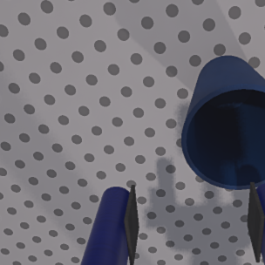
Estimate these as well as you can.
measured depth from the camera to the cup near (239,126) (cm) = 25.9
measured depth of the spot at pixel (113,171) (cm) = 33.7
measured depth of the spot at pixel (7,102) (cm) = 31.9
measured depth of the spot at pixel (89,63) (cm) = 29.1
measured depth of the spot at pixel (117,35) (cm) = 27.6
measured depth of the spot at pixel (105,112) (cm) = 30.9
